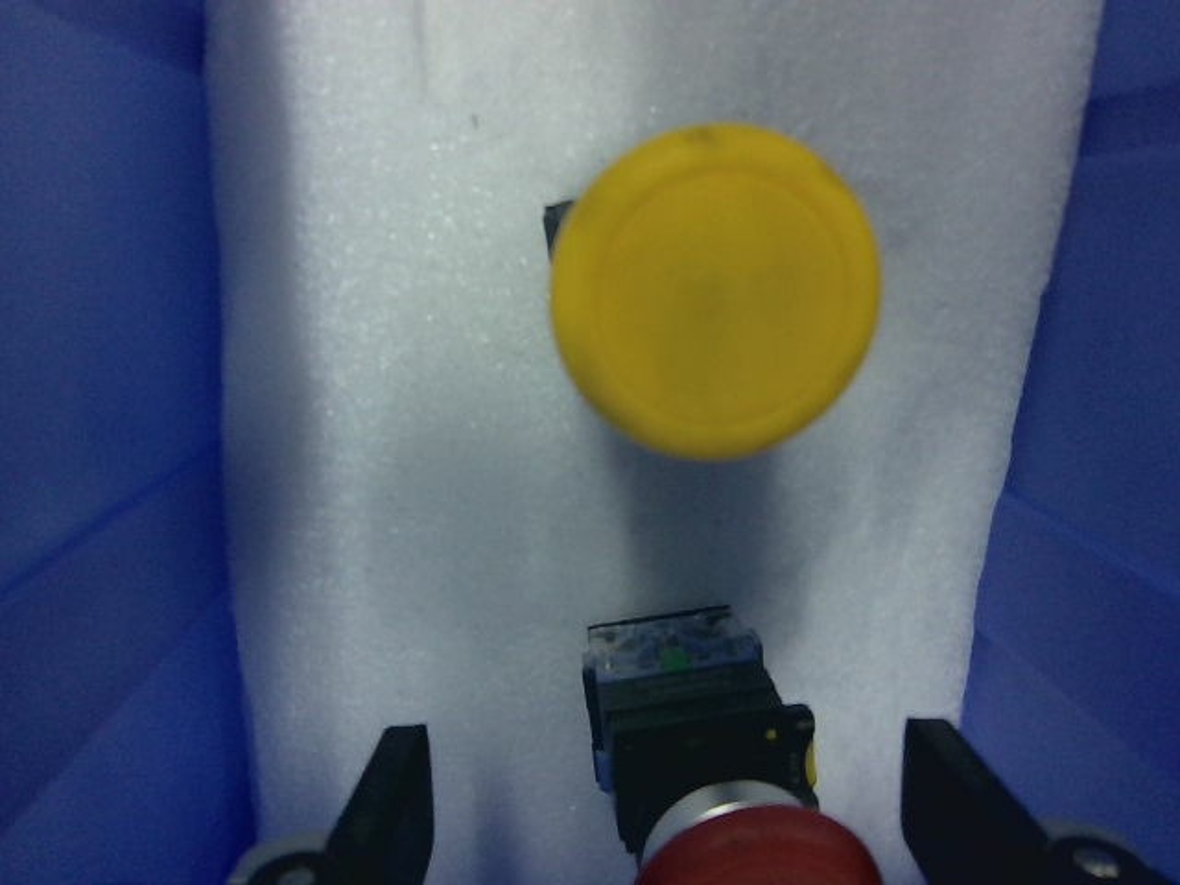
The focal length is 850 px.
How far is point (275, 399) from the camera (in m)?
0.17
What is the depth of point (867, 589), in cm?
19.0
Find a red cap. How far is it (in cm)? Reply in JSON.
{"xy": [771, 843], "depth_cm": 11.5}
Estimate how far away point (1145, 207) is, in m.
0.15
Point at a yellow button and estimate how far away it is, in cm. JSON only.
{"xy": [714, 286], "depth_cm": 9.4}
